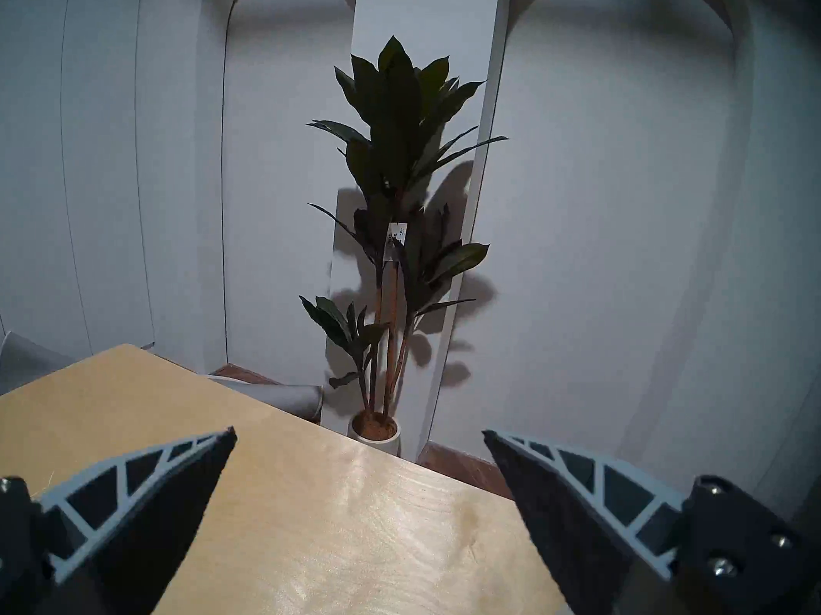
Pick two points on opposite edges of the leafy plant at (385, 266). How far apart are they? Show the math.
Real size: about 112.8 cm
Endpoints: (363, 403), (417, 68)
Size in the image = sqrt((417 - 363)^2 + (403 - 68)^2) = 339 px
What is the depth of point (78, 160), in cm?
152.5
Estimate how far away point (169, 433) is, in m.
0.611
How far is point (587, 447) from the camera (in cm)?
147.9
